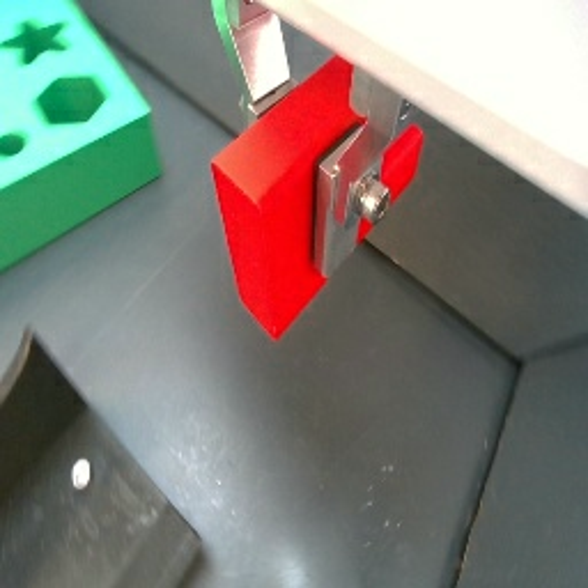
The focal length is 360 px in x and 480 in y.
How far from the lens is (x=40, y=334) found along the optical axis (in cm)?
24.6

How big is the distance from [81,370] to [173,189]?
13.6 centimetres

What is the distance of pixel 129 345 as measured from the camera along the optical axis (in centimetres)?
24.8

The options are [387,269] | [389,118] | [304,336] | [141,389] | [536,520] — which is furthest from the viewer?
[387,269]

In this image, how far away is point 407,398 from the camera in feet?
0.817

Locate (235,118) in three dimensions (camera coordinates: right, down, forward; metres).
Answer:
(-0.049, -0.125, 0.338)

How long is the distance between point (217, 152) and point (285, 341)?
0.526ft

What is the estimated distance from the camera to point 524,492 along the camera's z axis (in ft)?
0.668

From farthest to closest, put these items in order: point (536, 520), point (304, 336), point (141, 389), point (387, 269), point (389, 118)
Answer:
point (387, 269) > point (304, 336) > point (141, 389) > point (536, 520) > point (389, 118)

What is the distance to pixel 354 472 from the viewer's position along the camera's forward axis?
22.5cm

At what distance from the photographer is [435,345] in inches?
10.55

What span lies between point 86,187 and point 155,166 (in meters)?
0.057

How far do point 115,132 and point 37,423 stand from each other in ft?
0.536

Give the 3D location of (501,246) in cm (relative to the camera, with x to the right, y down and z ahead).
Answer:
(15.4, -2.5, 25.5)

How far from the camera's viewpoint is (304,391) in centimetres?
24.5

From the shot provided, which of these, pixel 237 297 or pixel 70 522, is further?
pixel 237 297

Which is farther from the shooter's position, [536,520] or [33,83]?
[33,83]

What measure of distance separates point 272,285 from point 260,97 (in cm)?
4.8

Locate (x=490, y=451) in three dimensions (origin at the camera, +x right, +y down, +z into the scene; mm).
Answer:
(136, 79, 238)

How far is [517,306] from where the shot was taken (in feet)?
0.837

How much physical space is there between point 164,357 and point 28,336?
90 millimetres

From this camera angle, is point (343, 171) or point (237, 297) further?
point (237, 297)

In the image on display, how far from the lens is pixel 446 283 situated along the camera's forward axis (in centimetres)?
27.3
